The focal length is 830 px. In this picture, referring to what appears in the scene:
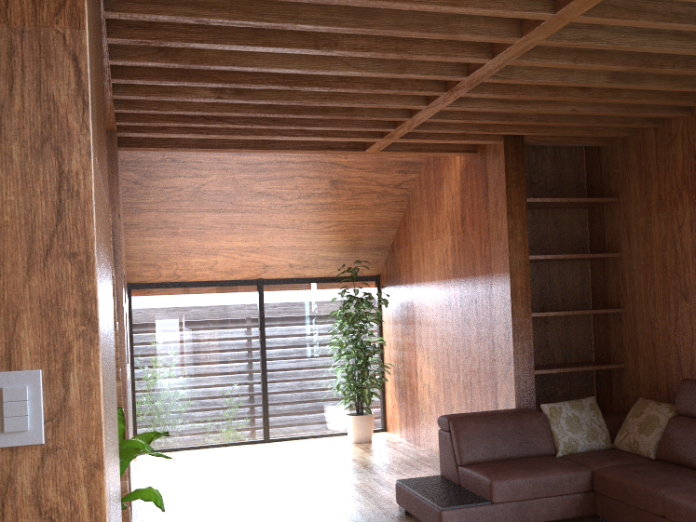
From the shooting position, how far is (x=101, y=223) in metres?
1.74

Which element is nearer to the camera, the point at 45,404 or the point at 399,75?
the point at 45,404

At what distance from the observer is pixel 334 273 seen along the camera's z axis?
8.05 meters

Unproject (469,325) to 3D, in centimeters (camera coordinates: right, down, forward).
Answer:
(89, 47, 600)

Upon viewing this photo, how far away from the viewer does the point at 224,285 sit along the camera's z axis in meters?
7.85

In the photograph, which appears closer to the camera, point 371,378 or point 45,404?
point 45,404

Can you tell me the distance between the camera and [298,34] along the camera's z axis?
11.0 ft

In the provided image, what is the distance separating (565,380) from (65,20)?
496cm

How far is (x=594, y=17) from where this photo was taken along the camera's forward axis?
3.07m

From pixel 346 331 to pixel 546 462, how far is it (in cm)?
324

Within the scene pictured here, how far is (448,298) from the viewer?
21.0ft

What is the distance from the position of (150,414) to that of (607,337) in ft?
13.8

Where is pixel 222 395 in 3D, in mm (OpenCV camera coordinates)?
(-1174, 1268, 7795)

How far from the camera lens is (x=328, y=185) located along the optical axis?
6.93m

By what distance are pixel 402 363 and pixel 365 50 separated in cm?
453

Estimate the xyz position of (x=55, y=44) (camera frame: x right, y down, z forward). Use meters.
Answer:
(-0.50, -0.37, 1.48)

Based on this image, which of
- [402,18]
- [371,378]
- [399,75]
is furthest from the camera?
[371,378]

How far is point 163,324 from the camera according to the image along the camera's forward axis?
7.71 meters

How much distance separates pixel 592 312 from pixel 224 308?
3.69 metres

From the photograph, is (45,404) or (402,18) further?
(402,18)

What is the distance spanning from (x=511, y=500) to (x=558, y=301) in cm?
194

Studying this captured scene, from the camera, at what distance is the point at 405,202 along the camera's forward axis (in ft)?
23.9

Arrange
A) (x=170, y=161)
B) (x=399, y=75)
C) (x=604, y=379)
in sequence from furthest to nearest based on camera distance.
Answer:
1. (x=170, y=161)
2. (x=604, y=379)
3. (x=399, y=75)
